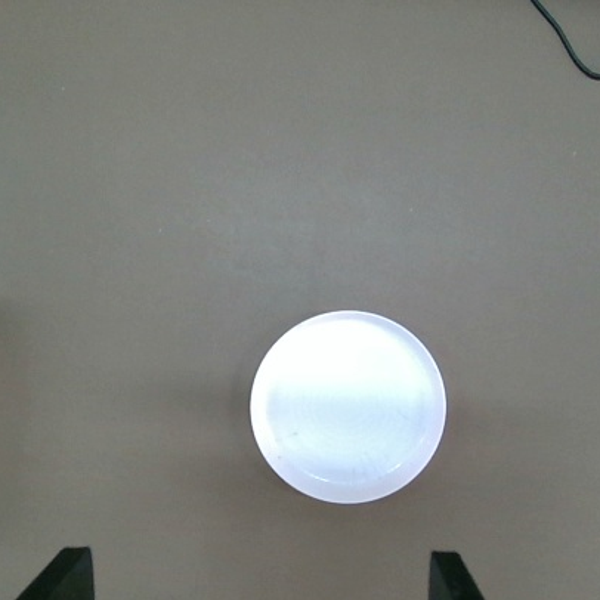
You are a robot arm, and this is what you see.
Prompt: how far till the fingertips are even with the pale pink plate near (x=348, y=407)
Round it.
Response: Around 39 cm

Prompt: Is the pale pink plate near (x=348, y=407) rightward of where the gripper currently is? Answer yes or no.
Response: Yes

